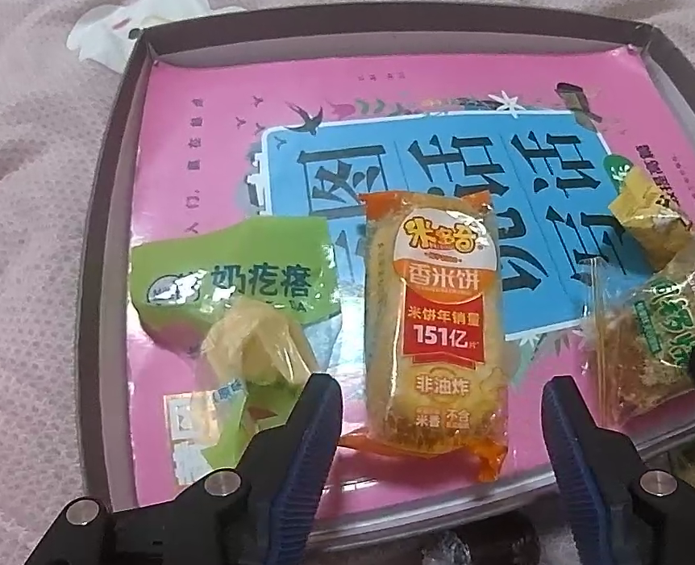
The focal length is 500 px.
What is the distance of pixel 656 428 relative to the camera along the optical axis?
0.474 ft

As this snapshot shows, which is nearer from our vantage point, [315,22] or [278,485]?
[278,485]

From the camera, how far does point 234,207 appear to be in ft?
0.639

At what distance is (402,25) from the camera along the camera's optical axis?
23.2 cm

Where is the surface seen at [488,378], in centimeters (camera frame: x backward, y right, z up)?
(-13.9, 4.0, -2.8)

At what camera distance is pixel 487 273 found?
15.5 cm

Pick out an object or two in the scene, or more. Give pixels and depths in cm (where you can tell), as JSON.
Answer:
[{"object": "orange rice-cracker packet", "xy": [435, 320], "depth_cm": 14.6}, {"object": "shallow grey tray", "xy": [118, 206], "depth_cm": 17.9}, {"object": "yellow packet", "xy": [650, 220], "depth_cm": 16.8}, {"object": "green packet", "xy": [232, 286], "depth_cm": 16.2}, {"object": "dark wrapped sweet", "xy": [480, 552], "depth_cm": 12.1}, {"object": "clear crumbly packet", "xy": [659, 352]}]

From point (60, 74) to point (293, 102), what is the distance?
0.437 ft

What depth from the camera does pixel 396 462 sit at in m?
0.148

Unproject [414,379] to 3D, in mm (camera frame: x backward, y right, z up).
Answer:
(-137, 18, -27)

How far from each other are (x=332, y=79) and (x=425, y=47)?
0.181 ft

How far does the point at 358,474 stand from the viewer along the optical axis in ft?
0.488

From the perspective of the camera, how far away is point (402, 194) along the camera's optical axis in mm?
172

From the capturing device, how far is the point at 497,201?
199 mm

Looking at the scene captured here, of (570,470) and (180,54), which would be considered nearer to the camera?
(570,470)

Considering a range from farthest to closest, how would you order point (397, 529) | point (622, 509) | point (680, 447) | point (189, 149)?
1. point (189, 149)
2. point (680, 447)
3. point (397, 529)
4. point (622, 509)

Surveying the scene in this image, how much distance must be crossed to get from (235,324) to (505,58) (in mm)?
207

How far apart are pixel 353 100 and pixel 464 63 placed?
6.8cm
